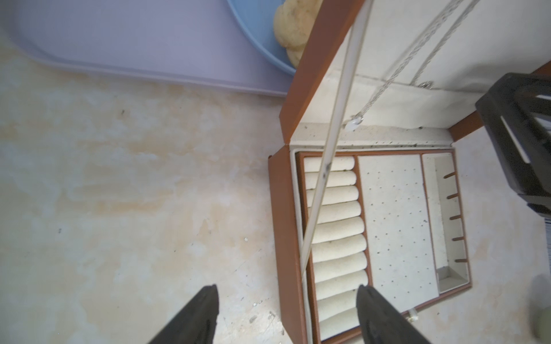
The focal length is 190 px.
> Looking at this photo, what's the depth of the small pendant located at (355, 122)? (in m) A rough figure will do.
The small pendant located at (355, 122) sits about 0.17 m away.
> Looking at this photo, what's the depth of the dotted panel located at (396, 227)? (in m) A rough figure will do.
The dotted panel located at (396, 227) sits about 0.19 m away.
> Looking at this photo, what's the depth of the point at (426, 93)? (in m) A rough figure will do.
The point at (426, 93) sits about 0.16 m away.
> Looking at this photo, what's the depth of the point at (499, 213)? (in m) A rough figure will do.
The point at (499, 213) sits about 0.38 m away.
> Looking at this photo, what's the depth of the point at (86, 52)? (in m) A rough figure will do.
The point at (86, 52) sits about 0.16 m away.
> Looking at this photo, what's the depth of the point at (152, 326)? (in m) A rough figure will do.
The point at (152, 326) sits about 0.17 m away.
